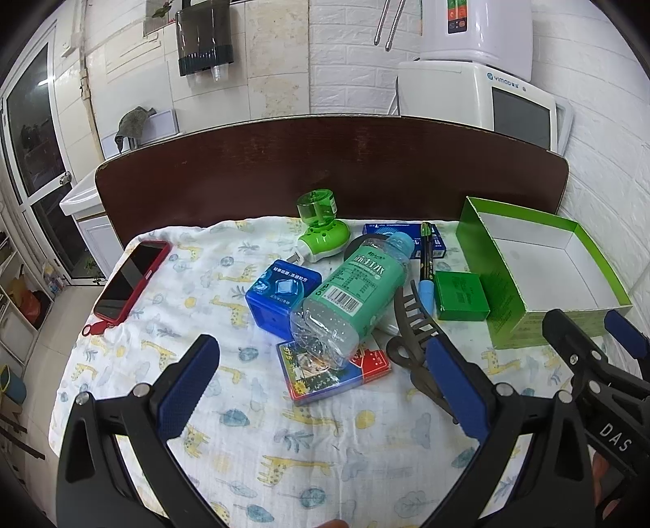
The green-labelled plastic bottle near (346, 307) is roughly 0.05 m across.
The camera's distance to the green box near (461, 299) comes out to 0.24 m.
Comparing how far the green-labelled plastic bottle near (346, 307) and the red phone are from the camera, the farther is the red phone.
